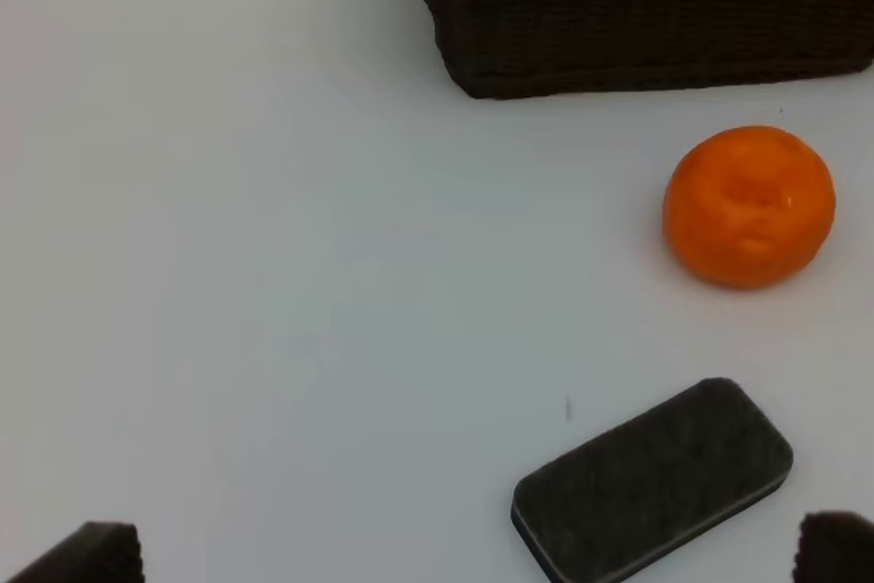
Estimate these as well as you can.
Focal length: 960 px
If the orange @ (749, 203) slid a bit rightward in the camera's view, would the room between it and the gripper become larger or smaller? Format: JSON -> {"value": "larger"}
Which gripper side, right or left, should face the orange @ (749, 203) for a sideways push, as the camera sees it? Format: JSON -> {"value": "right"}
